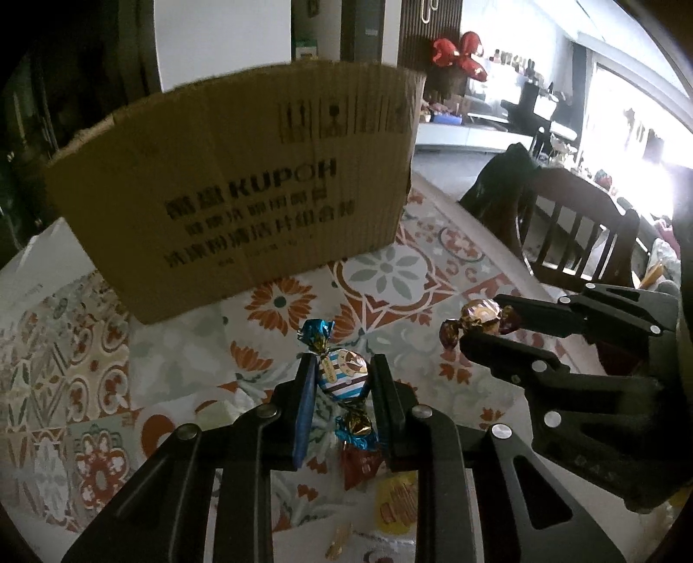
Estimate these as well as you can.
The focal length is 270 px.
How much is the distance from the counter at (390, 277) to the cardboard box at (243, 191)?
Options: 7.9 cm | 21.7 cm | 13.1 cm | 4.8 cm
13.1 cm

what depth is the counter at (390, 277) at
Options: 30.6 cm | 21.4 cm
21.4 cm

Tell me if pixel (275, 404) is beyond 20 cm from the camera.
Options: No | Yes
No

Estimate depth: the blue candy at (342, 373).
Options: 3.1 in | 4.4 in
4.4 in

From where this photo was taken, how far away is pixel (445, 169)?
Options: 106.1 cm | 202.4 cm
202.4 cm

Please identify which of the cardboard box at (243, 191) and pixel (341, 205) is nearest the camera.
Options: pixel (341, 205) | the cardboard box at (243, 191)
the cardboard box at (243, 191)

